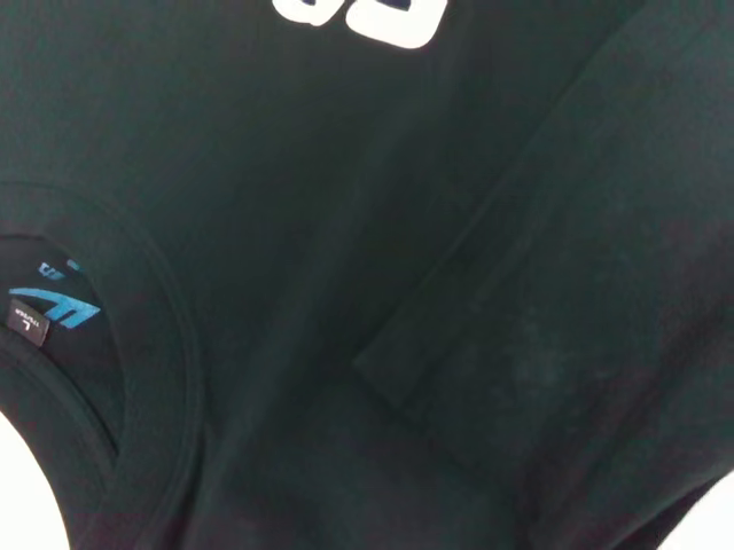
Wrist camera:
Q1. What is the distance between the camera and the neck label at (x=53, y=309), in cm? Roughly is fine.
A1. 27 cm

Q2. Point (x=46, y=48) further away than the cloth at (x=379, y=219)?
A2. yes

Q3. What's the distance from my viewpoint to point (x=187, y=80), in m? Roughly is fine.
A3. 0.27 m

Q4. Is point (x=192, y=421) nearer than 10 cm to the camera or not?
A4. no

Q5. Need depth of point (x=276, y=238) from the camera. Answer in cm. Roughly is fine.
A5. 25 cm

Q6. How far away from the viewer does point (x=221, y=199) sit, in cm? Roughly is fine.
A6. 26 cm

